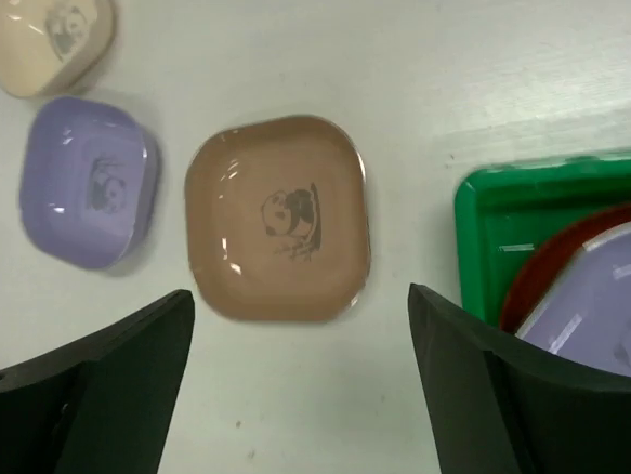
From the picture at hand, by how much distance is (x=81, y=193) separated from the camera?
41.1cm

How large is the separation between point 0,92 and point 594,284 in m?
0.567

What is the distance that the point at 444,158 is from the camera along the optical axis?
0.951 ft

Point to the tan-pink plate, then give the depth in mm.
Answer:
(278, 218), 334 mm

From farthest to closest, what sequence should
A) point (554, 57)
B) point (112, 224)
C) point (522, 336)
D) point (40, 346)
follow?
point (40, 346) > point (112, 224) > point (554, 57) > point (522, 336)

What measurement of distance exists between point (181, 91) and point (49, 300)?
255 mm

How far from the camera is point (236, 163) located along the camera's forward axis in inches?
13.24

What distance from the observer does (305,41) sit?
32.6 cm

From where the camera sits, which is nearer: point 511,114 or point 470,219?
point 470,219

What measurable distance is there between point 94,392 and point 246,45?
32.0 cm

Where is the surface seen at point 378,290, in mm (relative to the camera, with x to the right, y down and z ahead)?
(45, 39, 308)

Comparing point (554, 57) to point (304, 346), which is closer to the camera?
point (554, 57)

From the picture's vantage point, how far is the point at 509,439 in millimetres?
72

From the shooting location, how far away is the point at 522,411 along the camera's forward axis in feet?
0.221

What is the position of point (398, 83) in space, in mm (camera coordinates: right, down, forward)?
(58, -107, 300)

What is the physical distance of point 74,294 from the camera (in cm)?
41.9

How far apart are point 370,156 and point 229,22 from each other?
166mm

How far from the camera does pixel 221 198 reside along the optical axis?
1.131 ft
